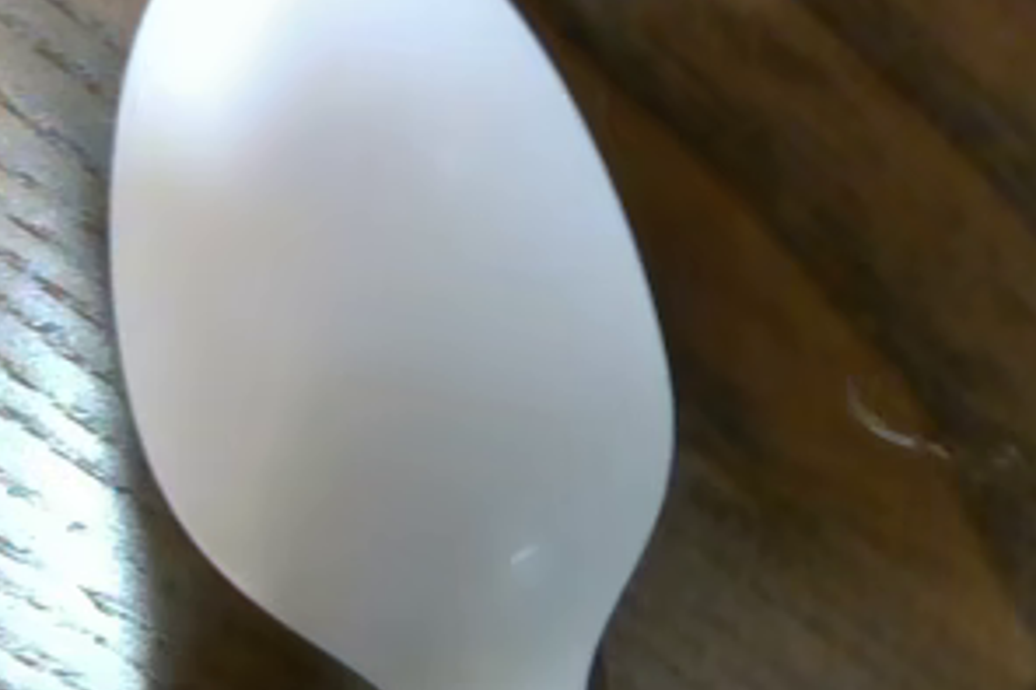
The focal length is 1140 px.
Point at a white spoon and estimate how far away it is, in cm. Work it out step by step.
Pixel: (393, 334)
Opposite edges: (190, 532), (669, 445)
Size in the image = sqrt((669 - 190)^2 + (532 - 445)^2) = 487 px
Actual size: about 3.5 cm
Distance from the camera = focal length * actual size / size in the image = 1140 * 3.5 / 487 = 8.2 cm
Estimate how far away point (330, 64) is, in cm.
6.8
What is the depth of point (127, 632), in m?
0.087
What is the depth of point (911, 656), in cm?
8.9
